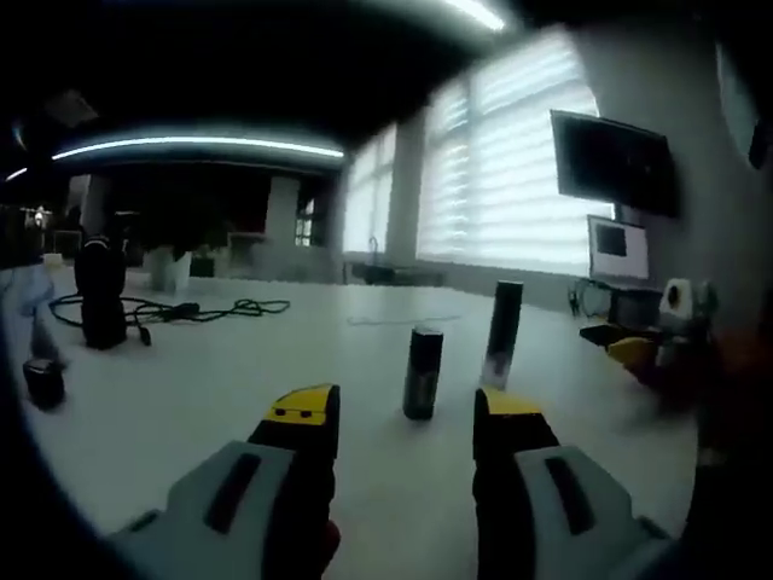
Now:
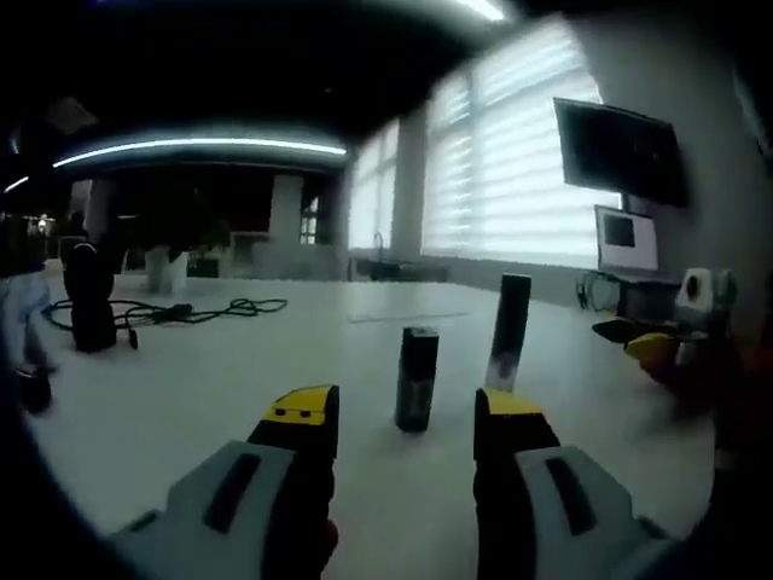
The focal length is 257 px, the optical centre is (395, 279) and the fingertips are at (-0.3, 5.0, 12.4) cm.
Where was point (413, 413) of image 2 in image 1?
[420, 404]
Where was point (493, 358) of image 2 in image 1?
[489, 357]
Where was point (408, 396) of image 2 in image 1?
[416, 389]
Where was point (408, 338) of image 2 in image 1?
[416, 336]
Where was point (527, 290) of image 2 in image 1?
[519, 296]
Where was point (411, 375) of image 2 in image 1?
[418, 368]
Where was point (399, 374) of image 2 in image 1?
[407, 369]
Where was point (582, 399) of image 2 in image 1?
[575, 398]
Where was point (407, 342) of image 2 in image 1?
[415, 339]
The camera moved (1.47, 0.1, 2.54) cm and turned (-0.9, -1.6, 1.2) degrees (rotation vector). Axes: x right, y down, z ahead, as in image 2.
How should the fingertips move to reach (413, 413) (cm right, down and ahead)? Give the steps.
Match in image 1: (420, 404)
Lens distortion: small
Without the rotation = (420, 404) rotated by (0.9, 1.6, -1.2) degrees = (430, 399)
Shift in x = 430 - 413 = 17 px
Pixels from centre = 430 - 395 = 35 px
Depth = (focal length * move right - pixels from centre * move ahead) / shift = (257 * 1.47 - 35 * 2.54) / 17 = (377.79 - 88.9) / 17 = 288.89 / 17 = 17.0 cm
Right of the camera ~ 1.3 cm
Down from the camera ~ 9.9 cm
Offset = (right, down, depth) - fingertips = (1.3, 9.9, 17.0) - (-0.3, 5.0, 12.4) = (1.6, 4.9, 4.6) cm
Would the fingertips close on that exact spot? no
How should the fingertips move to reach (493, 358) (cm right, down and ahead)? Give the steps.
Match in image 1: (489, 357)
Lens distortion: small
Without the rotation = (489, 357) rotated by (0.9, 1.6, -1.2) degrees = (498, 351)
Shift in y = 351 - 358 = -7 px, too small to triangulate
Depth by eye ~ 23.4 cm
Right of the camera ~ 9.8 cm
Down from the camera ~ 7.8 cm
Offset = (right, down, depth) - fingertips = (9.8, 7.8, 23.4) - (-0.3, 5.0, 12.4) = (10.1, 2.8, 11.0) cm
Would the fingertips close on that exact spot? no
